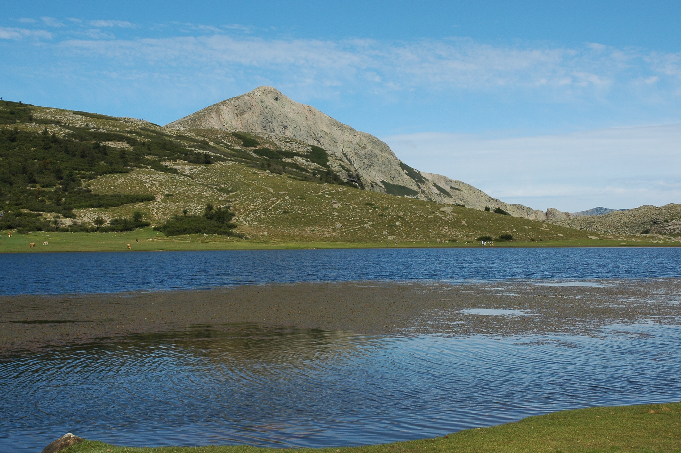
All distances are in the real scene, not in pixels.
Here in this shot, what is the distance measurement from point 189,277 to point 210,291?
12627mm

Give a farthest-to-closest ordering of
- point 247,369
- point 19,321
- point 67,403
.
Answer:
point 19,321 → point 247,369 → point 67,403

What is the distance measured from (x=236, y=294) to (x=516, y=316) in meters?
21.7

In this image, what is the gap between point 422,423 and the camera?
1318 centimetres

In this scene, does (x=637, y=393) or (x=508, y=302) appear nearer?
(x=637, y=393)

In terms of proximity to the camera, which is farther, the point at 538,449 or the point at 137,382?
the point at 137,382

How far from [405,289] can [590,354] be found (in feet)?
87.1

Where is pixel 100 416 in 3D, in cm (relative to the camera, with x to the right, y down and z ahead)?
(-630, 499, 1420)

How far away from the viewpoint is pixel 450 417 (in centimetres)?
1359

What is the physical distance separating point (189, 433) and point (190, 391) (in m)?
3.70

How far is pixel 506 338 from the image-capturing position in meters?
24.3

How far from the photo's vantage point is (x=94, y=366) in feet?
64.0

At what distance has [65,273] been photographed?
195 ft

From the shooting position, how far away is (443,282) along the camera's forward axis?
53.4 meters

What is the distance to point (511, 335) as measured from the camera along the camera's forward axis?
25198 millimetres

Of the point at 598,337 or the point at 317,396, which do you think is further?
the point at 598,337

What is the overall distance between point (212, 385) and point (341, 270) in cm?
4907

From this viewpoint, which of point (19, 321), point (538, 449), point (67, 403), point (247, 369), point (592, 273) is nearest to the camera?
point (538, 449)

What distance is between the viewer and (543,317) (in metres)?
30.7

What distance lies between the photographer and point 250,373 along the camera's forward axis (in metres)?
18.3

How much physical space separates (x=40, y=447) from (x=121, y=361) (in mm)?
8375

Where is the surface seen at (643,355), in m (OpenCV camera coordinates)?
(11.33, 4.83, 20.11)

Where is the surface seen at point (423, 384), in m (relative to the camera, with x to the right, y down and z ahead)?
(2.57, 4.92, 16.72)
